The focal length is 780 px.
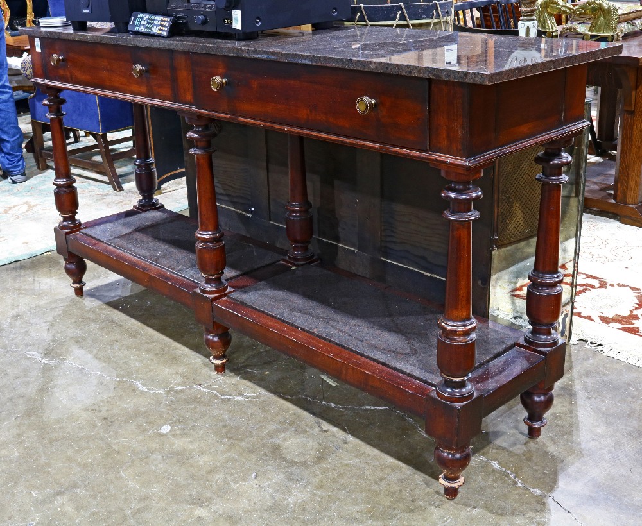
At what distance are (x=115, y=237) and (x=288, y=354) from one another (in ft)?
3.69

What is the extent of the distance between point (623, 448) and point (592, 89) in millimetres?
5255

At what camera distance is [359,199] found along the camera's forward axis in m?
2.79

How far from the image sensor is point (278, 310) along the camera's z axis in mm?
2410

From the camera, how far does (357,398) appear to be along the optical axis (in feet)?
8.08

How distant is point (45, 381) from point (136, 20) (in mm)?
1215

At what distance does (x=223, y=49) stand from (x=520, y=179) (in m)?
0.98

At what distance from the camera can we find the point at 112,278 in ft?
11.2

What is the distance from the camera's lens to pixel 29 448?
2256 mm

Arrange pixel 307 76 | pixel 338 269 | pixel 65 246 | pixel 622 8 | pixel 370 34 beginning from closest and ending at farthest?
pixel 307 76 → pixel 370 34 → pixel 338 269 → pixel 65 246 → pixel 622 8

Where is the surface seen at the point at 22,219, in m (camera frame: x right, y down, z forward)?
(-1.64, -0.24, 4.29)

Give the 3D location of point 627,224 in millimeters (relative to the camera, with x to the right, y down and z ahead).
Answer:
(1529, -191, 3900)

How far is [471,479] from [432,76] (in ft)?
3.51

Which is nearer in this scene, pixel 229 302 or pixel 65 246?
pixel 229 302

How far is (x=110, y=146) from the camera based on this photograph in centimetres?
579

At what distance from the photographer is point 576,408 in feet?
7.73

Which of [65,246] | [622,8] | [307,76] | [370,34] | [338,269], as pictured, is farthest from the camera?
[622,8]

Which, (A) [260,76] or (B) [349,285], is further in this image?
(B) [349,285]

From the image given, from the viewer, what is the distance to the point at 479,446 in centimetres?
220

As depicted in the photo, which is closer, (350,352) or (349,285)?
(350,352)

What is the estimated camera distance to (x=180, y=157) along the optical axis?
14.9 ft

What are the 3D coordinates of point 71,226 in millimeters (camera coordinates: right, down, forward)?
(-1012, -150, 3174)

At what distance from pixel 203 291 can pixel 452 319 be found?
39.6 inches
